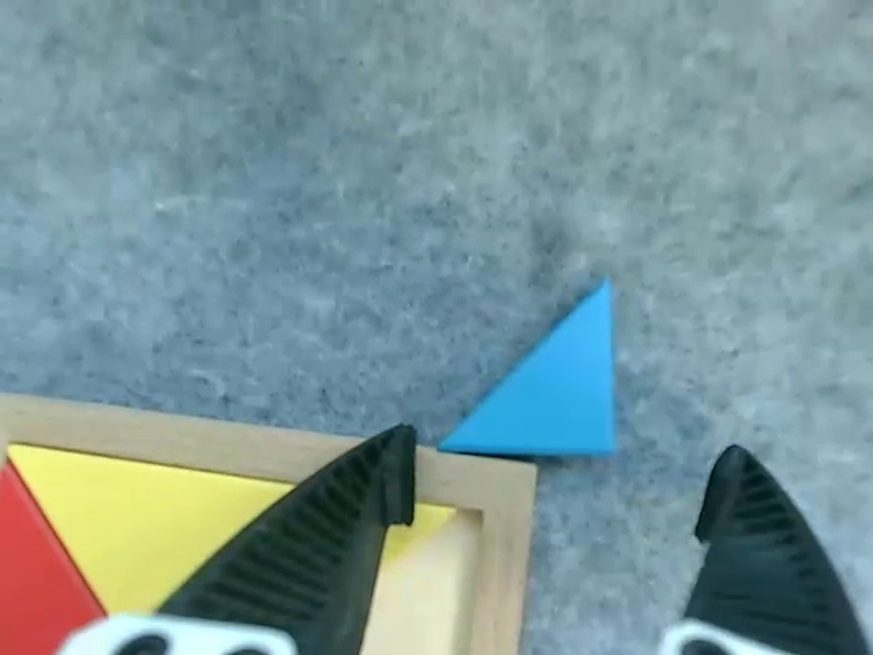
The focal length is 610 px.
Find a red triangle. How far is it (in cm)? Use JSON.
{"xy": [47, 601], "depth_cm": 12.6}
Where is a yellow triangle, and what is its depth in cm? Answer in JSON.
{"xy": [138, 524], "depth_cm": 12.5}
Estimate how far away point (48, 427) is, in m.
0.131
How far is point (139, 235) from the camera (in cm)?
14.1
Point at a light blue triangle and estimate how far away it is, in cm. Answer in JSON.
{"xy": [550, 408], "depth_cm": 11.8}
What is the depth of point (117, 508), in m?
0.126
